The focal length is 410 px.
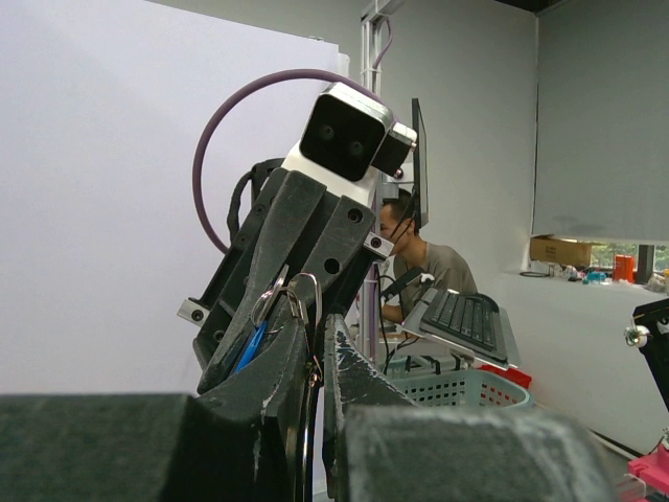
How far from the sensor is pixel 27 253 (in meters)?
0.61

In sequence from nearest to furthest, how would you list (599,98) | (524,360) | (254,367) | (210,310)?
1. (254,367)
2. (210,310)
3. (599,98)
4. (524,360)

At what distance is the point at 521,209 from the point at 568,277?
0.52 meters

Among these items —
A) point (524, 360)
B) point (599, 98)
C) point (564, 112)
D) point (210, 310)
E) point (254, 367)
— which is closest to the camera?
point (254, 367)

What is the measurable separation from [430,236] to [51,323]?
2037 millimetres

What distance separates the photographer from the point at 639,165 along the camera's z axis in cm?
213.7

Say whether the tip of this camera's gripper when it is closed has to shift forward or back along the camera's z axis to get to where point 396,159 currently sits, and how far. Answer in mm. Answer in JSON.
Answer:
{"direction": "forward", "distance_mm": 86}

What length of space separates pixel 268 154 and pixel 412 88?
1757mm

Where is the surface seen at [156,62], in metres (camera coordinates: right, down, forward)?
(-0.311, -0.325, 0.681)

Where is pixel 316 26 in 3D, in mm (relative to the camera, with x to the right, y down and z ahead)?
(-111, -1068, 1894)

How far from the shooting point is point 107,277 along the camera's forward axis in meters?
0.67

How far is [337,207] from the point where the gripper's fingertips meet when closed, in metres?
0.07

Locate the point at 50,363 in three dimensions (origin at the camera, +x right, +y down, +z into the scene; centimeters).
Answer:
(-45.5, 17.1, 63.2)

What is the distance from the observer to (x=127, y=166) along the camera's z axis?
2.197 feet

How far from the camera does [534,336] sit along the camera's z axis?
2.60 meters

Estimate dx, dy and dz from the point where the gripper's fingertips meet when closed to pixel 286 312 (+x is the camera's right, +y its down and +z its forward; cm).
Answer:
(-1.2, -0.3, 0.7)

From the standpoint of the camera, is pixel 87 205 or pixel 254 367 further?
pixel 87 205

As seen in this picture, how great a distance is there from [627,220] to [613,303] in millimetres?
465

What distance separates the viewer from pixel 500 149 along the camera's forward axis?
2.56 metres

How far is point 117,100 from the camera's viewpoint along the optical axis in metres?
0.66

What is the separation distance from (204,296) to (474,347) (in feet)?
1.66

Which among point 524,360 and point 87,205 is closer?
point 87,205

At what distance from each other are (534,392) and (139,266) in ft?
8.66

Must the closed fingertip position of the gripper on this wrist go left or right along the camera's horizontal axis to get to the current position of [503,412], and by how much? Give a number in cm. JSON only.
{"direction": "right", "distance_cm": 2.2}

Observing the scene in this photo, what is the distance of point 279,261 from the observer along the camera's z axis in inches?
6.91

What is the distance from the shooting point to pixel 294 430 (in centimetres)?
7.8

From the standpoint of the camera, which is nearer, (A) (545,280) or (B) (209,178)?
(B) (209,178)
